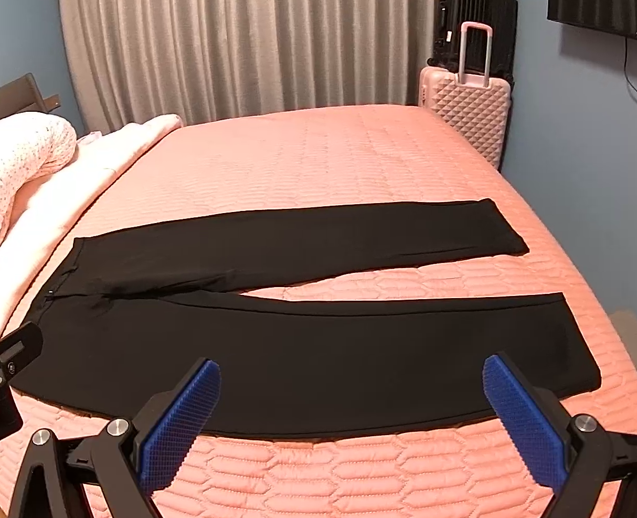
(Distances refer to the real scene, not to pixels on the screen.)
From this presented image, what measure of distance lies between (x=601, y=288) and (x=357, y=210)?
98.8 cm

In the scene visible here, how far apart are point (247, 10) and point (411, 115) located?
1.076m

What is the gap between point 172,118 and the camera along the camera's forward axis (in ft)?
4.364

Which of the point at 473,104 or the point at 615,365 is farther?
the point at 473,104

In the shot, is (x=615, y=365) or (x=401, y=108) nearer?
(x=615, y=365)

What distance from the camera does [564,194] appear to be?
3.347ft

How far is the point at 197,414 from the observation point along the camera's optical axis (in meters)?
0.093

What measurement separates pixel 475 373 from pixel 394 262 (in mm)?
213

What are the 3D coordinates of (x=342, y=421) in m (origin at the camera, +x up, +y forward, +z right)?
(-0.167, 0.306, 0.023)

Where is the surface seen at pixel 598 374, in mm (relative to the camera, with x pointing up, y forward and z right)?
(-151, 287, 362)

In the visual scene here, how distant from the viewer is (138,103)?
1.593 m

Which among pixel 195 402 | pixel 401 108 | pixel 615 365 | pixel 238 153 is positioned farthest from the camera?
pixel 401 108

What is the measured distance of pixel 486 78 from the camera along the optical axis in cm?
120.8

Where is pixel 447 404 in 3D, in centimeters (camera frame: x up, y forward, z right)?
(-15.7, 30.5, 13.6)

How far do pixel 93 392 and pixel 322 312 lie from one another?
1.114 feet

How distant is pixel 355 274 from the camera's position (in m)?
0.480

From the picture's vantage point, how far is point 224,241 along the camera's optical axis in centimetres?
55.8

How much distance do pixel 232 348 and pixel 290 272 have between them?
0.150 m

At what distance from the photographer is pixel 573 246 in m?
0.999

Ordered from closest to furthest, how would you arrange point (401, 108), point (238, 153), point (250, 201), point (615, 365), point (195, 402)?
1. point (195, 402)
2. point (615, 365)
3. point (250, 201)
4. point (238, 153)
5. point (401, 108)

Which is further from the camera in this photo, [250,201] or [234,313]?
[250,201]

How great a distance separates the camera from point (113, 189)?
2.760ft

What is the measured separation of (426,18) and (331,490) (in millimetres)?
1896
